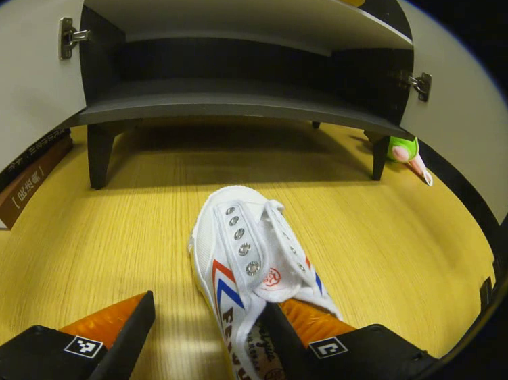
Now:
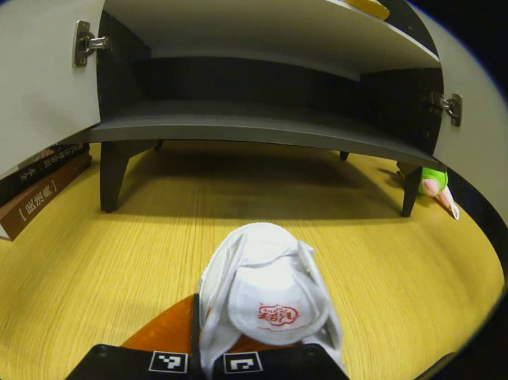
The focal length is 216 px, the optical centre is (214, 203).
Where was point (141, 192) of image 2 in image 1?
[126, 166]
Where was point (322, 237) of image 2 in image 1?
[296, 197]
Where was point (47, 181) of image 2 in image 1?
[34, 168]
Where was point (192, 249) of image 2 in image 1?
[180, 214]
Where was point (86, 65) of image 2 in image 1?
[71, 57]
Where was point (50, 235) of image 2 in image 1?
[46, 218]
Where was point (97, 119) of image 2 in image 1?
[83, 106]
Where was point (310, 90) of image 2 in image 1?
[282, 63]
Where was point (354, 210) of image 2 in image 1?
[326, 175]
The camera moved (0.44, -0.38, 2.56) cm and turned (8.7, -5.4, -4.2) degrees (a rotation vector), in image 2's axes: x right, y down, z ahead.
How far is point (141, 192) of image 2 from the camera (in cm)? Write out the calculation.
Match in image 1: (126, 166)
Lens distortion: too large to triangulate
Estimated depth ~ 30.2 cm
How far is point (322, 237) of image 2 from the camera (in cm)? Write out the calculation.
Match in image 1: (296, 197)
Lens distortion: too large to triangulate
Estimated depth ~ 22.0 cm
